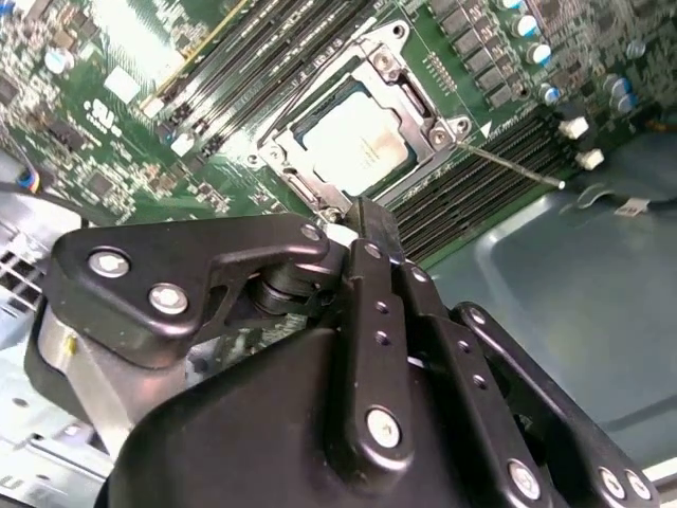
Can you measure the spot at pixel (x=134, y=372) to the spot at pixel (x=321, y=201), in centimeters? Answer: ~16.8 cm
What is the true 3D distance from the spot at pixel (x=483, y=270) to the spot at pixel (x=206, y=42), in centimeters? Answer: ~18.0 cm
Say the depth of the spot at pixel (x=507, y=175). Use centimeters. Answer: ~22.5 cm
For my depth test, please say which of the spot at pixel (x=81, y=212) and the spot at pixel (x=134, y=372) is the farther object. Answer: The spot at pixel (x=81, y=212)
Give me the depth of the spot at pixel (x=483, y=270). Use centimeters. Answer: ~23.0 cm
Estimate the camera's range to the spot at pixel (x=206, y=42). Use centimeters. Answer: ~19.0 cm
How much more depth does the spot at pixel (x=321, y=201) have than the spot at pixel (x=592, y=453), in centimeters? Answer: ~14.8 cm
